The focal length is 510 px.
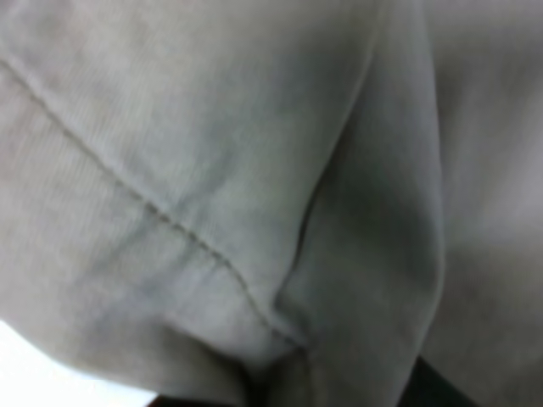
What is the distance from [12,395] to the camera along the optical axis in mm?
146
